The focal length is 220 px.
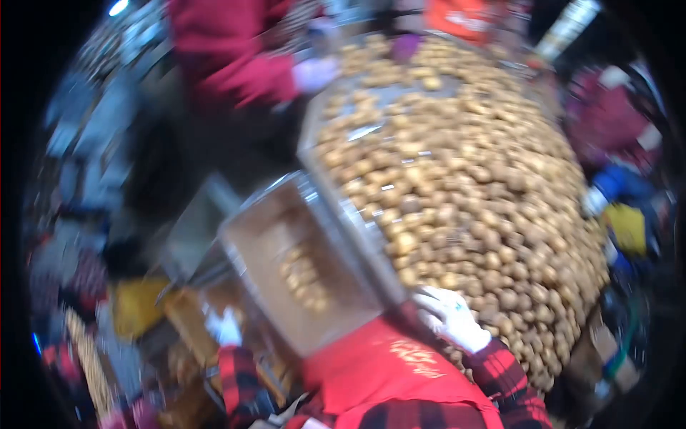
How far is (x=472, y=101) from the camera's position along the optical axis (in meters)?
0.529

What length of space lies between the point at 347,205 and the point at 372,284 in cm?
19.5

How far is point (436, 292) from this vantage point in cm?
41.1

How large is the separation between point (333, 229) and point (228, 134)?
32.92 inches

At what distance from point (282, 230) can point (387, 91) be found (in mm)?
579

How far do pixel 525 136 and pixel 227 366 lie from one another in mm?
975

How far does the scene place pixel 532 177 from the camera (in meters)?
0.402

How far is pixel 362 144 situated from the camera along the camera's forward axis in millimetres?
538

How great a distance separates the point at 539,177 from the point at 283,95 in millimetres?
660

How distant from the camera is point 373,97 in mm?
550

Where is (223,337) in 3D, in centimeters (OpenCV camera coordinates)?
(-32.9, 24.4, 42.9)

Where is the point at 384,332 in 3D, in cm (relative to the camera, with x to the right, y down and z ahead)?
(5.8, 20.5, 44.8)

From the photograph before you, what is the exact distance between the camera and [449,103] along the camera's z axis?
54.0 cm

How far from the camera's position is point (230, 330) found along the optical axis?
44.3cm

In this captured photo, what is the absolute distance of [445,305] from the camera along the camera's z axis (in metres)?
0.391

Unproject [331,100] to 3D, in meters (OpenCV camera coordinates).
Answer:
(-0.071, -0.385, 0.527)

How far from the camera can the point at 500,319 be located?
1.474ft
